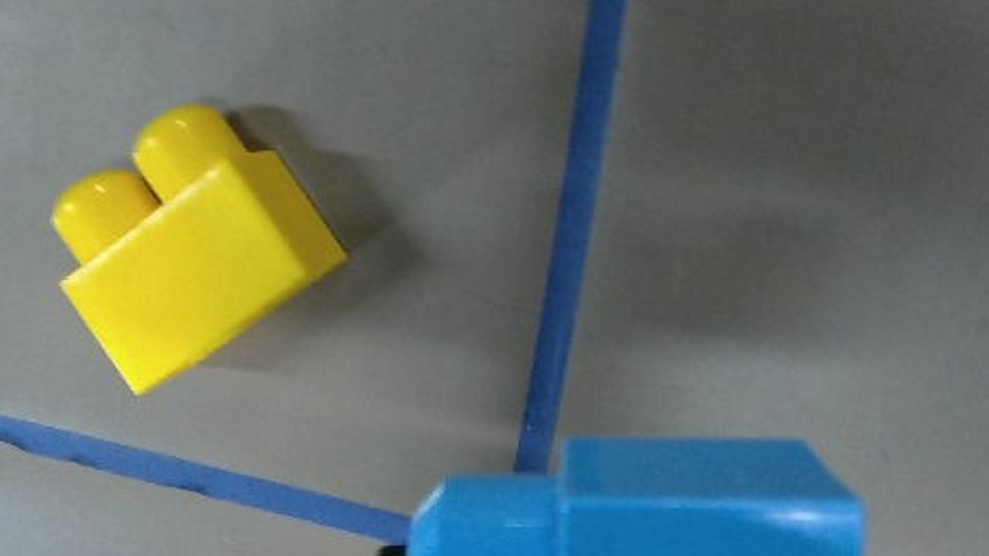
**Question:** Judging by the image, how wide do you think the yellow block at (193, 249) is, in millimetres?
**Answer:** 67

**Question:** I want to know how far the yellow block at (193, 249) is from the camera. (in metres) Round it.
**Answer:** 0.26

